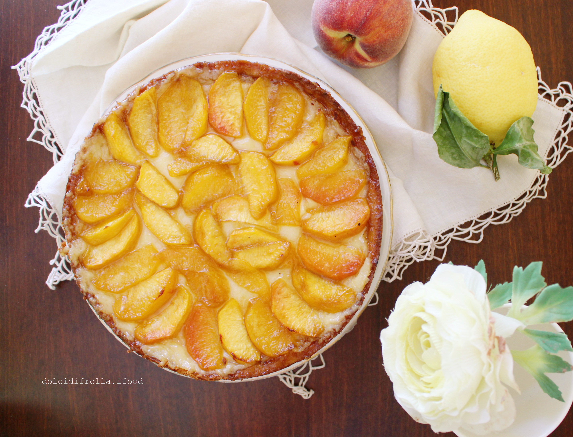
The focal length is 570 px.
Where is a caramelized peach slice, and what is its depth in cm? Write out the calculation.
Pixel: (181, 113)
Opposite edges: (173, 150), (189, 77)
Size in the image = √((189 − 173)² + (150 − 77)²) = 75 px
Actual size ≈ 5.7 cm
Depth = focal length × actual size / size in the image = 570 × 5.7 / 75 = 43.3 cm
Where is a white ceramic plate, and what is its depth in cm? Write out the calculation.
Pixel: (373, 153)
Opposite edges: (229, 52), (371, 298)
Size in the image = √((371 − 229)² + (298 − 52)²) = 284 px
Actual size ≈ 21.7 cm
Depth = focal length × actual size / size in the image = 570 × 21.7 / 284 = 43.6 cm
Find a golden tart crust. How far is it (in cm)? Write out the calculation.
Pixel: (231, 136)
Opposite edges: (73, 269), (368, 154)
Size in the image = √((368 − 73)² + (269 − 154)²) = 317 px
Actual size ≈ 23.7 cm
Depth = focal length × actual size / size in the image = 570 × 23.7 / 317 = 42.6 cm
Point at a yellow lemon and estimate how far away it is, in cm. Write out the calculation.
Pixel: (487, 73)
Opposite edges: (462, 15), (510, 125)
Size in the image = √((510 − 462)² + (125 − 15)²) = 120 px
Actual size ≈ 8.4 cm
Depth = focal length × actual size / size in the image = 570 × 8.4 / 120 = 39.9 cm
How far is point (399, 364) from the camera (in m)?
0.322
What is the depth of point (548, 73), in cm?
45.7
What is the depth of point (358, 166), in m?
0.430
